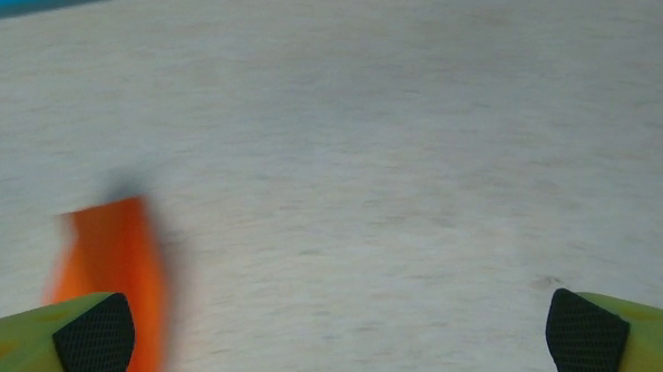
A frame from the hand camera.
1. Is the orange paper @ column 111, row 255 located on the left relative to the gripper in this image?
Yes.
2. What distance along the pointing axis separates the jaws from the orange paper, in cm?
About 18.6 cm.
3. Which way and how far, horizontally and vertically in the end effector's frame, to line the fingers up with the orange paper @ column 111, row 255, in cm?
Left by 16.8 cm, down by 13.8 cm.
